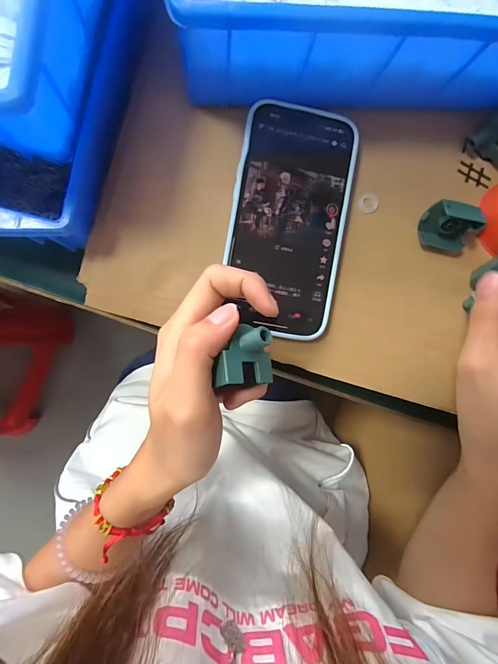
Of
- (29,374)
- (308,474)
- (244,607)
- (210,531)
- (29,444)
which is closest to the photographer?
(244,607)

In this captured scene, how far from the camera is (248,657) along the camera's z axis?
0.19 m

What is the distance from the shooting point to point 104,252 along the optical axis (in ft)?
0.72

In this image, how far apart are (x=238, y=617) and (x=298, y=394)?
224 millimetres

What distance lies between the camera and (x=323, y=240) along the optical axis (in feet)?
0.74

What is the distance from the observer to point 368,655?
0.18 metres

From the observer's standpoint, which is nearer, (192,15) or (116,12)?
(192,15)

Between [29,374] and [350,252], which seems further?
[29,374]

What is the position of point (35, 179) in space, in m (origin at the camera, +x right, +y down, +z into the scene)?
(-0.138, -0.098, 0.218)

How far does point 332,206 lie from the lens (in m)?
0.22

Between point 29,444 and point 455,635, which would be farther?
point 29,444

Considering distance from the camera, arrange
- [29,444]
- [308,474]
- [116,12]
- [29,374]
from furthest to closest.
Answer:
[29,444] → [29,374] → [308,474] → [116,12]

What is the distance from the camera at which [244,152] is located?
0.22 m

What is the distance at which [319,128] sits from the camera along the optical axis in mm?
224

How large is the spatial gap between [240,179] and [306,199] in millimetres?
45

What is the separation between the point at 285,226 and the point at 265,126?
65 mm

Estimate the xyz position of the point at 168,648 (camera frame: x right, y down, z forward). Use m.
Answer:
(-0.040, 0.159, 0.169)

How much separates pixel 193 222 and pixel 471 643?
32.5 centimetres

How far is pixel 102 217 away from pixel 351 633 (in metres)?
0.29

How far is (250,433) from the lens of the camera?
36.5 cm

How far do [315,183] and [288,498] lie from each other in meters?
0.26

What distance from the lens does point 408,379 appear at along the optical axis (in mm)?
238

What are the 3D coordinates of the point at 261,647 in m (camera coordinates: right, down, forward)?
(0.007, 0.183, 0.196)
